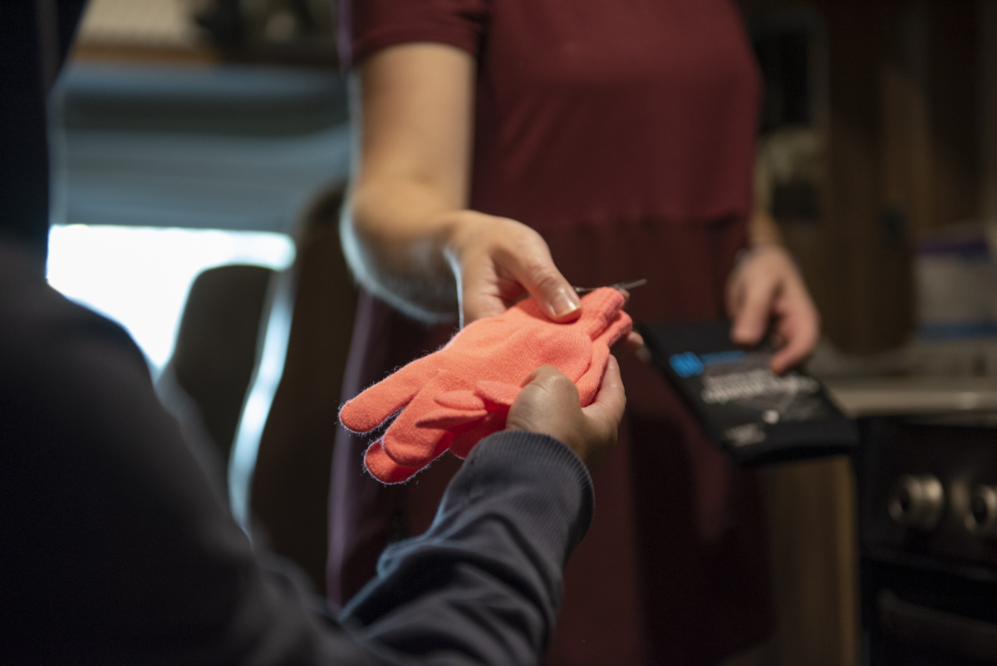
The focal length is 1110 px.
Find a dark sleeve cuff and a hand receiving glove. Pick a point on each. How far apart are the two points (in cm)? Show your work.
Dark sleeve cuff: at (532, 482), depth ≈ 65.8 cm
Hand receiving glove: at (480, 381), depth ≈ 69.1 cm
Difference across the image ≈ 6.6 cm
Depth difference = 69.1 − 65.8 = 3.3 cm
Total distance = √(difference across the image² + depth difference²) = √(6.6² + 3.3²) = 7.4 cm
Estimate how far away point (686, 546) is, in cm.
98.2
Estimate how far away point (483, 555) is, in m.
0.644
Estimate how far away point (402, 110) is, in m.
0.902
